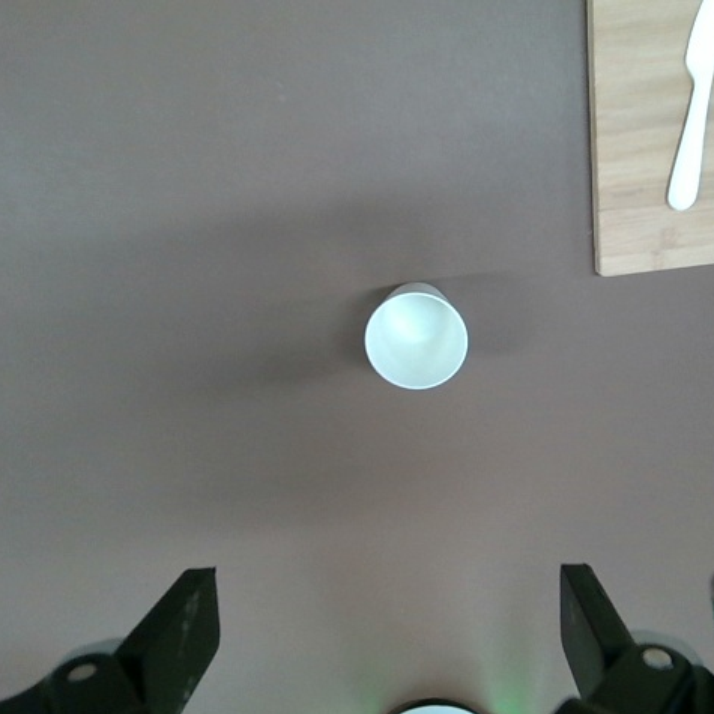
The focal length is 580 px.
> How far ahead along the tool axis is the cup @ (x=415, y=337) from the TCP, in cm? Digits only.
34.8
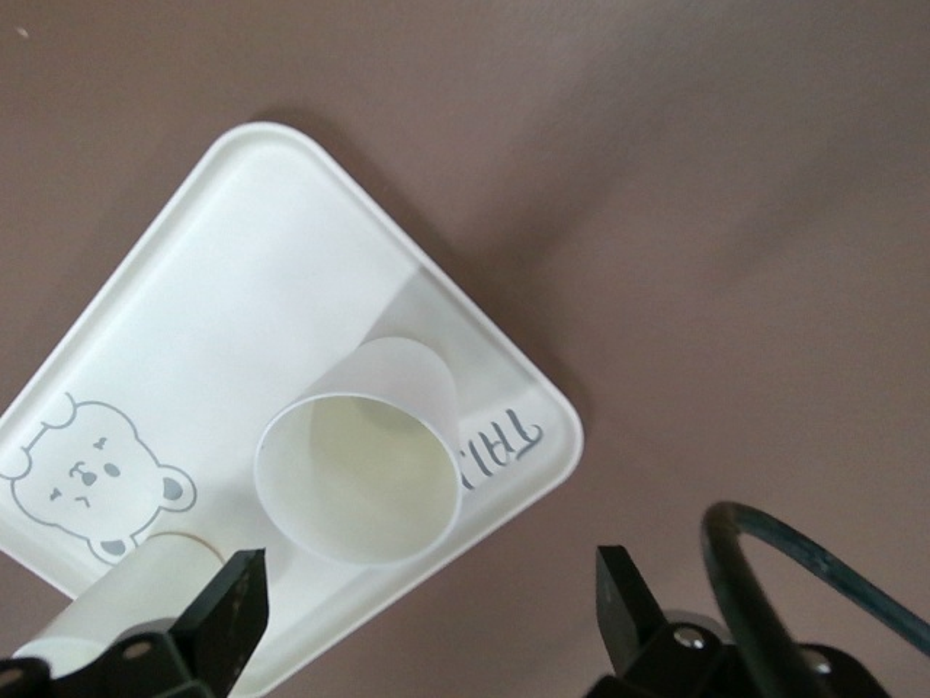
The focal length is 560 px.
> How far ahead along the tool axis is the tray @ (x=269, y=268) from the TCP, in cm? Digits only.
11.2
